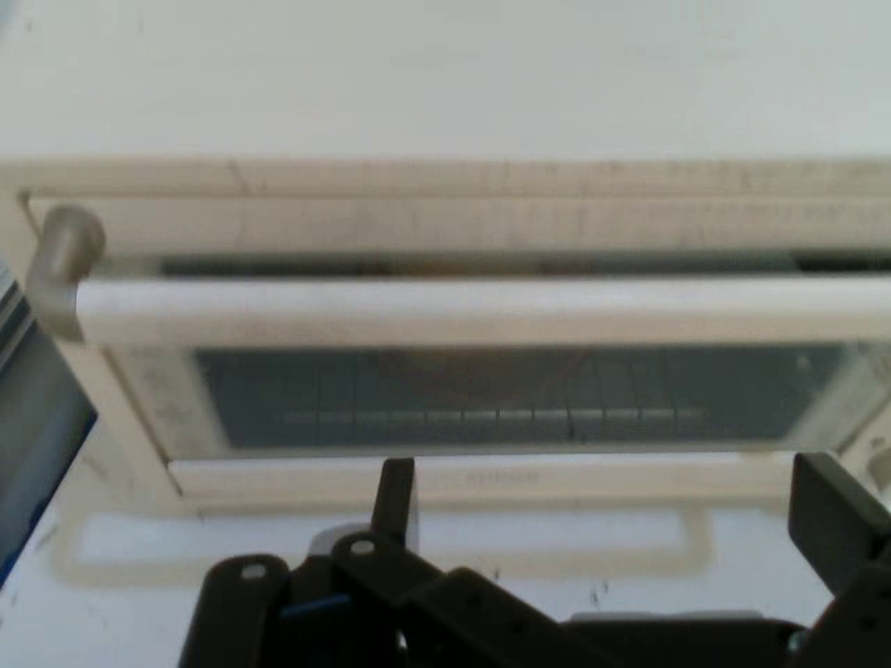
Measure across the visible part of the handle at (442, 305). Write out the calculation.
Physical size ~ 29.2 cm
Endpoints: (31, 271), (846, 340)
Apparent size = sqrt((846 - 31)**2 + (340 - 271)**2) = 818 px
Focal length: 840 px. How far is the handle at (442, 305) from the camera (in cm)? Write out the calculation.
Distance = focal length * physical size / apparent size = 840 * 29.2 / 818 = 30.0 cm
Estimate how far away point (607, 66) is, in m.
0.334
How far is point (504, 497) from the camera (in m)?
0.523
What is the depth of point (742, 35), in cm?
34.8
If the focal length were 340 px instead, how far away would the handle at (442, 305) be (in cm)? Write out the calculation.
Distance = focal length * physical size / apparent size = 340 * 29.2 / 818 = 12.1 cm
